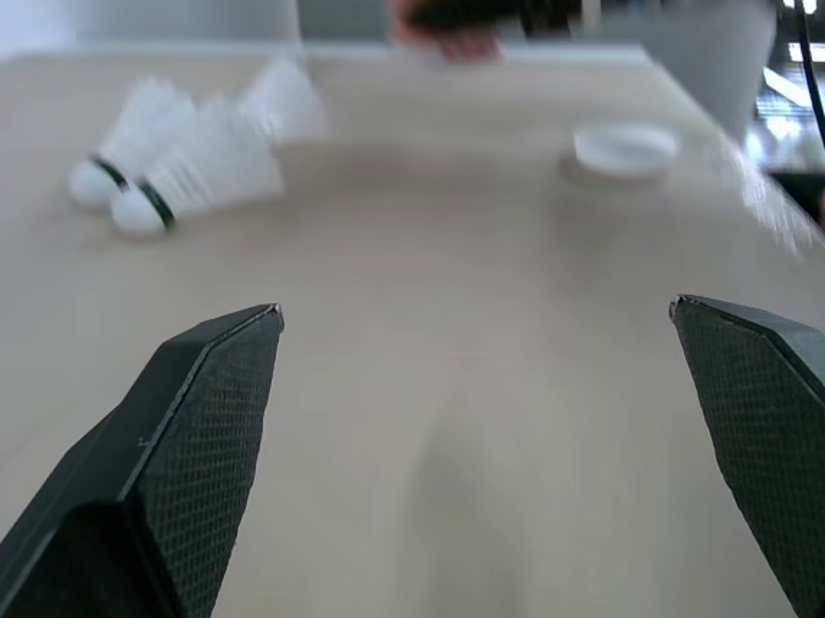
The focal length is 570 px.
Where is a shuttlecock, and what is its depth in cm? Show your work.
Pixel: (154, 114)
Edges: (78, 203), (175, 87)
Size in pixels = sqrt((175 - 78)**2 + (203 - 87)**2) = 151 px
Actual size ~ 8.2 cm
Distance = focal length * actual size / size in pixels = 570 * 8.2 / 151 = 31.0 cm
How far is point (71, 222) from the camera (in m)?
0.276
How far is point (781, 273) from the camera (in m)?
0.228
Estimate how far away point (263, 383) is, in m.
0.094
